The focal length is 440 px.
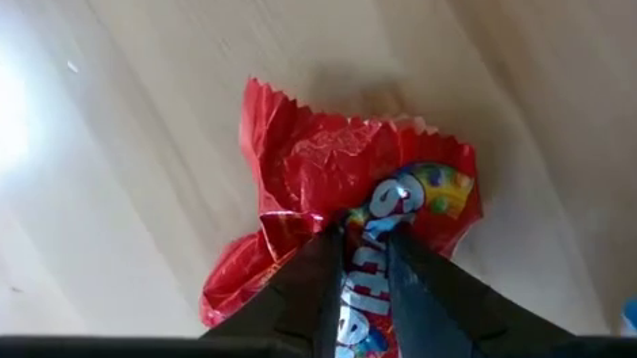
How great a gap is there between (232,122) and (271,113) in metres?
0.018

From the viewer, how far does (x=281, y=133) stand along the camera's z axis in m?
0.096

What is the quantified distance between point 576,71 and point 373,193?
1.86 inches

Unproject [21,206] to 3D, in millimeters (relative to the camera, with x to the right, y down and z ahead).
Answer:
(-90, 8, 134)

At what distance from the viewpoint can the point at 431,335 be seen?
0.242 feet

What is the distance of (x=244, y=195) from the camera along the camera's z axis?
11.3 cm

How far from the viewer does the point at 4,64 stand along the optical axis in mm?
119

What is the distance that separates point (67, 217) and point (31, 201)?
0.041 ft

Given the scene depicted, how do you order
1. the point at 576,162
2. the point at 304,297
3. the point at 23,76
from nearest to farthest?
the point at 304,297 < the point at 576,162 < the point at 23,76

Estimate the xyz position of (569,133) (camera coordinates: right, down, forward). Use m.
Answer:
(0.052, -0.009, 0.089)

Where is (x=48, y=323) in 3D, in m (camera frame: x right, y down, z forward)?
(-0.091, 0.048, 0.149)

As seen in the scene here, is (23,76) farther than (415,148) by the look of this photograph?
Yes

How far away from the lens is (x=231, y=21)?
0.099 metres

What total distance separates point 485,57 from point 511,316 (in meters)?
0.052

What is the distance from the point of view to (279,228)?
0.336 ft

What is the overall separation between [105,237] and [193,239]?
2.9cm

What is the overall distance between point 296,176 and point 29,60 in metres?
0.081

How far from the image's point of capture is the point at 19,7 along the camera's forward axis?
11.2cm

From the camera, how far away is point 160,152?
11.6 cm

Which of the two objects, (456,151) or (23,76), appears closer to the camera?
(456,151)

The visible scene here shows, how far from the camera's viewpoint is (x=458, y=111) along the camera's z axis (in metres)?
0.093

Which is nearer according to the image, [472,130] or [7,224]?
[472,130]

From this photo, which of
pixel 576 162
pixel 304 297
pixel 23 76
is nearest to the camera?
pixel 304 297
